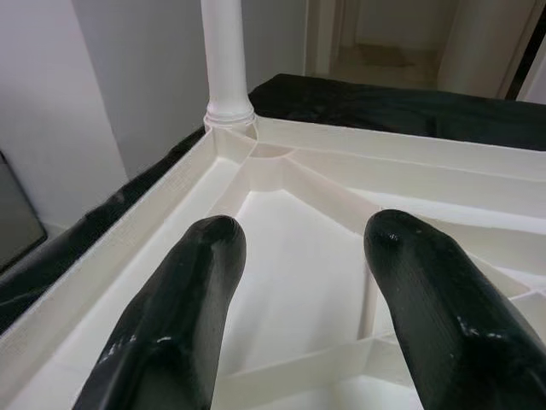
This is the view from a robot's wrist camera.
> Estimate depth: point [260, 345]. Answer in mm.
153 mm, roughly.
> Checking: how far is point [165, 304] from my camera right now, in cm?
It's about 6.1 cm away.
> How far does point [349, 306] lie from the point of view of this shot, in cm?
The depth is 17.4 cm.
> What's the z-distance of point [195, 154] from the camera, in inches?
It's 10.5 in away.
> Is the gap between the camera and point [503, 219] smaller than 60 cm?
Yes
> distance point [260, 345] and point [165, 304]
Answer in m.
Close to 0.103 m.
